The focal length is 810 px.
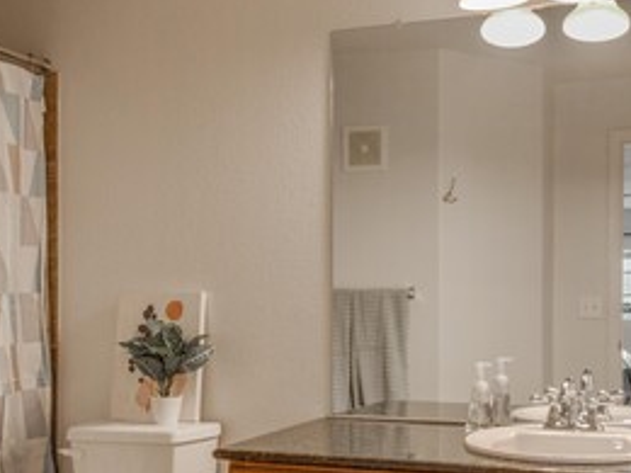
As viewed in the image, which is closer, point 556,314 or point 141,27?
point 556,314

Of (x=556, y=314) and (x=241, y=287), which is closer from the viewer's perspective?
(x=556, y=314)

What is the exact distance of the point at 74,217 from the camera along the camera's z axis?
3.04m

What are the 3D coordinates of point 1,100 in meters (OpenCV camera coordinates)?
(-0.97, -0.42, 2.92)

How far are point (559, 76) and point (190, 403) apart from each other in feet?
5.05

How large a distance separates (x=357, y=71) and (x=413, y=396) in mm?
1010

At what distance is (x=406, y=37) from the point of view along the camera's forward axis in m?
2.50

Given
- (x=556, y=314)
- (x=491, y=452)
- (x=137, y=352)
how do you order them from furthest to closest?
(x=137, y=352) > (x=556, y=314) > (x=491, y=452)

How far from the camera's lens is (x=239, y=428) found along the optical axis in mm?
2693

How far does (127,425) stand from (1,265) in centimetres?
66

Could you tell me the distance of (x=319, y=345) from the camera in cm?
258

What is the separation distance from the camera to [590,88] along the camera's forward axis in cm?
224

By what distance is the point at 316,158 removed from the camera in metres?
2.62

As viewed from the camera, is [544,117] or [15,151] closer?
[544,117]

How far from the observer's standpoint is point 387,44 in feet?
8.30

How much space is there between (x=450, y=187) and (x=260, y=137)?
664 mm

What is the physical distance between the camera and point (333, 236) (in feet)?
8.43

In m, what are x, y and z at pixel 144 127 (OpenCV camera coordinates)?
(-0.55, -0.36, 2.94)

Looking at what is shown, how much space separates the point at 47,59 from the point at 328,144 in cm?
114

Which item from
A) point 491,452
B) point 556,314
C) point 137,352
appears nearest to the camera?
point 491,452

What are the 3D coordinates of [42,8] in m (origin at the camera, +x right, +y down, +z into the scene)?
(-0.91, -0.78, 3.16)

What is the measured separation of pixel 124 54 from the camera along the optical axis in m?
2.99

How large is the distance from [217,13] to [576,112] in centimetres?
124
